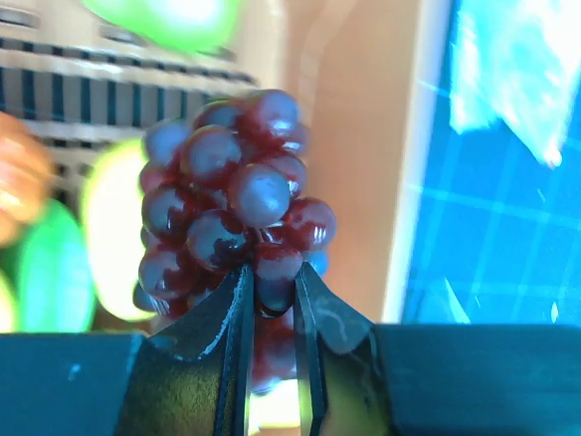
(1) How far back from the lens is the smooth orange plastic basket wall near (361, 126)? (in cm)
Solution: 23.9
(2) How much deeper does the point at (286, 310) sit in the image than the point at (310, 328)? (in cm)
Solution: 4.8
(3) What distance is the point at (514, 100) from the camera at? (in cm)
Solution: 46.1
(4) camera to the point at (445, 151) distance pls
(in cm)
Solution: 44.1
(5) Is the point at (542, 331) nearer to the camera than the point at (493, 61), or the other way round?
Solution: point at (542, 331)
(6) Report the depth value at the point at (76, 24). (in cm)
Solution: 24.6
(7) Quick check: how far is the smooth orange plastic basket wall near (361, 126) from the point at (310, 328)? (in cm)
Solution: 18.1
